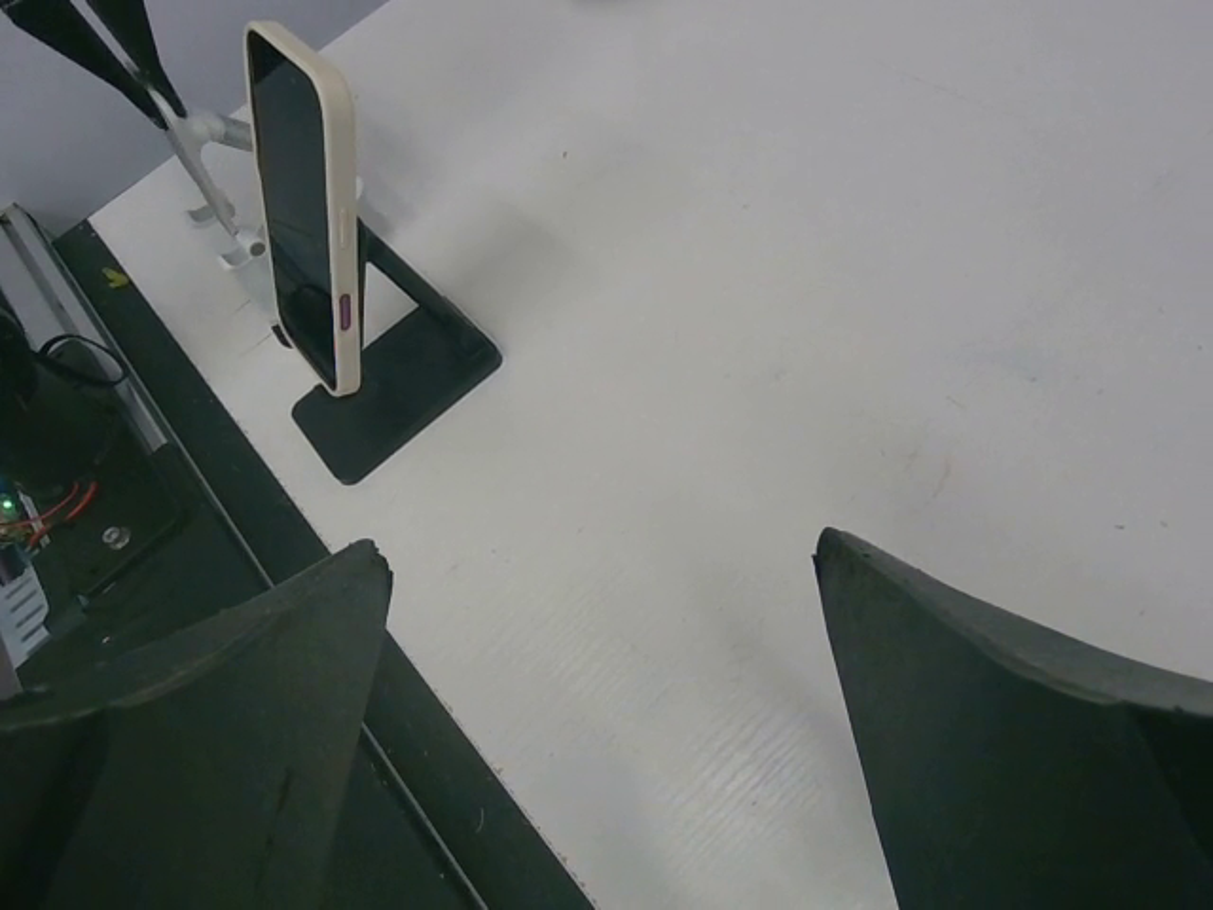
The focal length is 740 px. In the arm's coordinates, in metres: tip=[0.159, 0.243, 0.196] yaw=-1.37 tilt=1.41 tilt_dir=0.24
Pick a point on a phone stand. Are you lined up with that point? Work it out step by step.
Phone stand: pixel (431, 359)
Where the gripper would land if it went straight down: (704, 723)
Offset right in the picture: about -0.141 m
Offset up in the picture: about 0.204 m
Picture right, in the arm's axes = (cos(yaw), sin(yaw)) = (cos(-1.37), sin(-1.37)) = (0.199, -0.980)
Picture up, in the arm's axes = (-sin(yaw), cos(yaw)) = (0.980, 0.199)
Move = offset right * picture right + offset up * picture up = -0.141 * (0.199, -0.980) + 0.204 * (0.980, 0.199) = (0.172, 0.179) m
Target = tip + move = (0.159, 0.243) + (0.172, 0.179) = (0.331, 0.422) m
Distance to move = sqrt(0.172^2 + 0.179^2) = 0.248 m
Lined up (within 0.02 m)? 0.248 >= 0.02, so no
